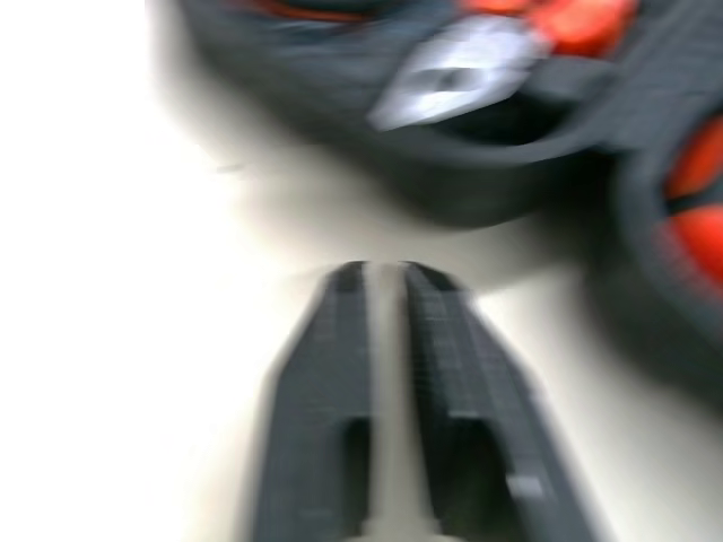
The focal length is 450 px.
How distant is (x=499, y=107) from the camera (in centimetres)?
10.6

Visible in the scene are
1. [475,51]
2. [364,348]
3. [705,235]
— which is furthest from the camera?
[475,51]

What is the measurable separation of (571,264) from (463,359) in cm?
5.6

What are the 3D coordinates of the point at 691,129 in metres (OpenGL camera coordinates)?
(0.071, 0.030, -0.095)

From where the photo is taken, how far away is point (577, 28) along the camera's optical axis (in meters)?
0.124

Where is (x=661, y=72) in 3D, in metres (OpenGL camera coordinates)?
(0.069, 0.045, -0.102)

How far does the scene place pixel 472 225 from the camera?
110mm

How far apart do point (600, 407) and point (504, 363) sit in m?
0.041

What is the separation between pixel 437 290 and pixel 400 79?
0.196 ft

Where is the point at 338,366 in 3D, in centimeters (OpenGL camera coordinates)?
(-0.4, -1.4, -6.3)

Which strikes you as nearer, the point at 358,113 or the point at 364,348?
the point at 364,348

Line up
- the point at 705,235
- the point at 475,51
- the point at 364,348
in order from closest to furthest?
the point at 364,348
the point at 705,235
the point at 475,51

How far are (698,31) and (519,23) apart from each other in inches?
1.72

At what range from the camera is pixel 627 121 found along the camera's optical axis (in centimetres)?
9.2

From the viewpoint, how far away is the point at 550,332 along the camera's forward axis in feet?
0.319

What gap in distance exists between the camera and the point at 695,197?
3.60 inches

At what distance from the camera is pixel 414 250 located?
10.8 cm

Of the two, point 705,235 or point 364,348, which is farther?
point 705,235

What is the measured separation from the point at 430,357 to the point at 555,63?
0.290 feet

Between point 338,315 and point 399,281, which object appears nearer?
point 338,315

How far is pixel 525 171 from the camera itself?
0.292 ft

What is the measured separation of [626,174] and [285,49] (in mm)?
87

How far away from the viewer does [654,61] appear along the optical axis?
104mm
